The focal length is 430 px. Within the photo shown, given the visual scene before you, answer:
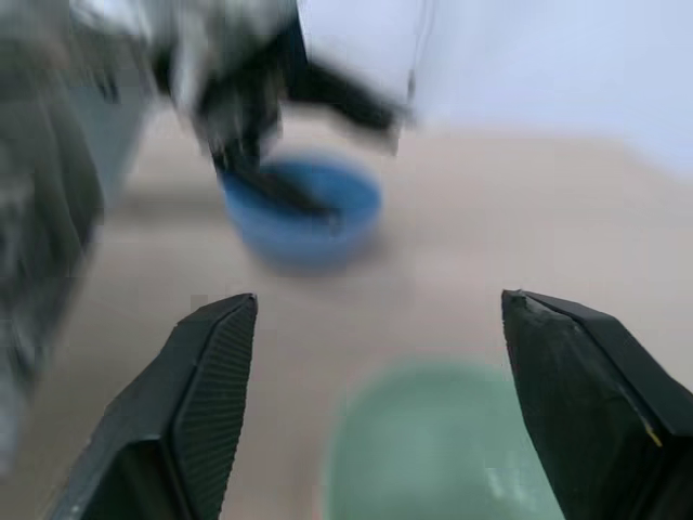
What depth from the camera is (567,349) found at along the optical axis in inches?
2.83

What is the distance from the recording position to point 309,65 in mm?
229

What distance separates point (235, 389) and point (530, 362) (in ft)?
0.193

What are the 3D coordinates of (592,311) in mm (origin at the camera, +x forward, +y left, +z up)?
(76, -45, -9)

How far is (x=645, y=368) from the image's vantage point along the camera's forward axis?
0.208 feet

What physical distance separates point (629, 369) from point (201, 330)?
0.069 meters

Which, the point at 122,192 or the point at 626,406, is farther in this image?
the point at 122,192

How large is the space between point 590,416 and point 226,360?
61 millimetres

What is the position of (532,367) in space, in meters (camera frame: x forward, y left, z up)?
(0.085, -0.038, -0.022)

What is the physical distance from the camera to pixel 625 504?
61 mm

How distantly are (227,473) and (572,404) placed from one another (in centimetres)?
6.1

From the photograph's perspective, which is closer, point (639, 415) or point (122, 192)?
point (639, 415)

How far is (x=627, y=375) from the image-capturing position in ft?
0.204

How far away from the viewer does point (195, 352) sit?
0.069 metres

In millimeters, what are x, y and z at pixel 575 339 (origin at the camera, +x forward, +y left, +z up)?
(71, -39, -13)

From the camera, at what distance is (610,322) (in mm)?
72

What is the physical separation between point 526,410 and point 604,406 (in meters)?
0.026

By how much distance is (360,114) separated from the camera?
23.8 cm

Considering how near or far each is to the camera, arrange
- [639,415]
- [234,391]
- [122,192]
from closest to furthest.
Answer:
[639,415]
[234,391]
[122,192]

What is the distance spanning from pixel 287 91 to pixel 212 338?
0.632 feet

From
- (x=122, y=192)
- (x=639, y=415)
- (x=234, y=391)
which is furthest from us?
(x=122, y=192)

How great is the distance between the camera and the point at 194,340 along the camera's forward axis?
0.072 meters
